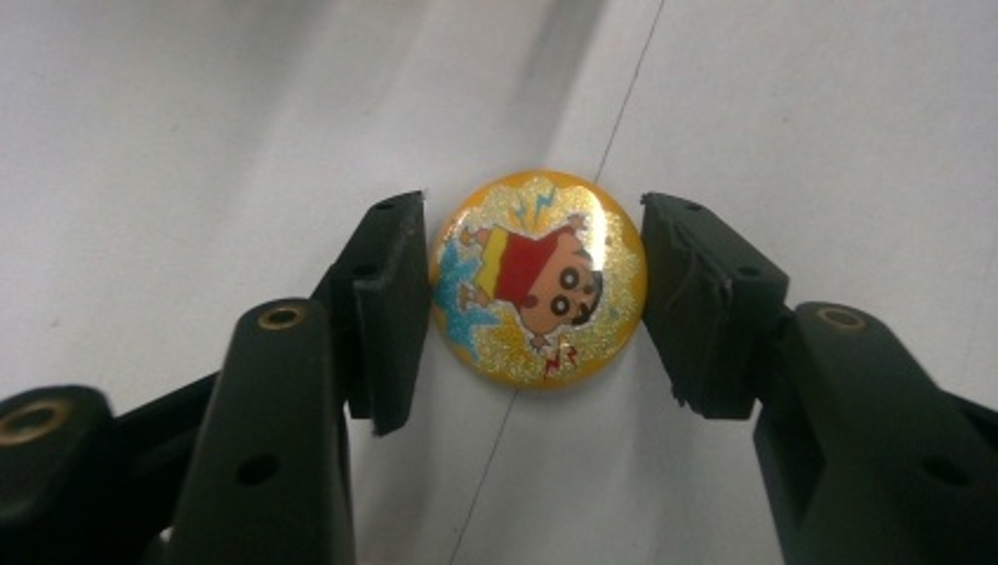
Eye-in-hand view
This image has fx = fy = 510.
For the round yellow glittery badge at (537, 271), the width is 44 millimeters.
